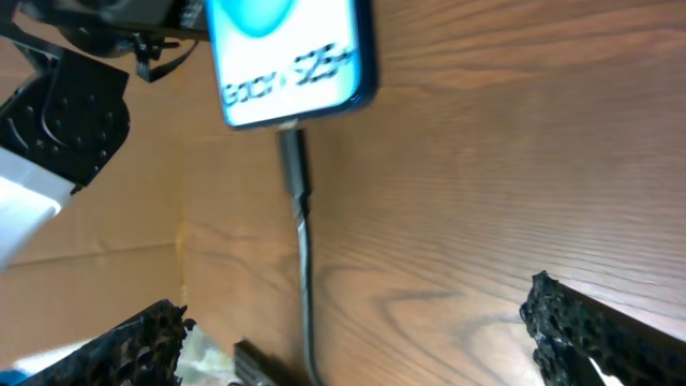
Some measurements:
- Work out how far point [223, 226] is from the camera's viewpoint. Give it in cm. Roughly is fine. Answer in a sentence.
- The distance from the camera to point [223, 226] is 70 centimetres.
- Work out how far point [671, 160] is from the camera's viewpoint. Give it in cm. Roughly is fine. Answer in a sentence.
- The distance from the camera to point [671, 160] is 20 centimetres.
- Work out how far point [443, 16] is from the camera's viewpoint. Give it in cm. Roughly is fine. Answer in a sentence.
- The distance from the camera to point [443, 16] is 31 centimetres.
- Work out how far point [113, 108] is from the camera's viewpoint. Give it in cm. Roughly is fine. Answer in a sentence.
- The distance from the camera to point [113, 108] is 22 centimetres.
